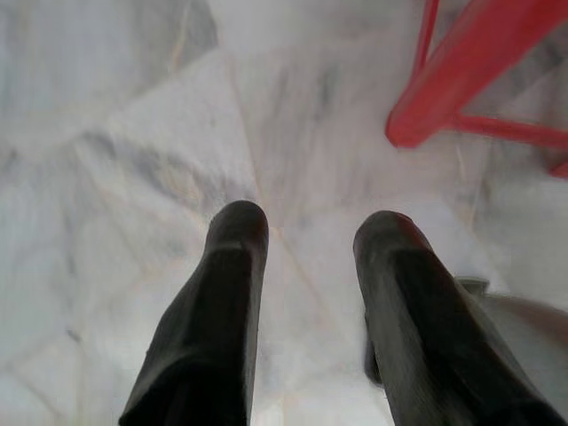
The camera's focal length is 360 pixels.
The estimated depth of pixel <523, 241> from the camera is 622 millimeters.
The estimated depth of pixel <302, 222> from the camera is 657 millimeters.
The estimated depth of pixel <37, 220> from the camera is 716 millimeters.
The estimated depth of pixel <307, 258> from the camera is 651 millimeters.
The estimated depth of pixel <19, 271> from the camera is 711 millimeters.
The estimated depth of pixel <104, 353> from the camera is 678 millimeters.
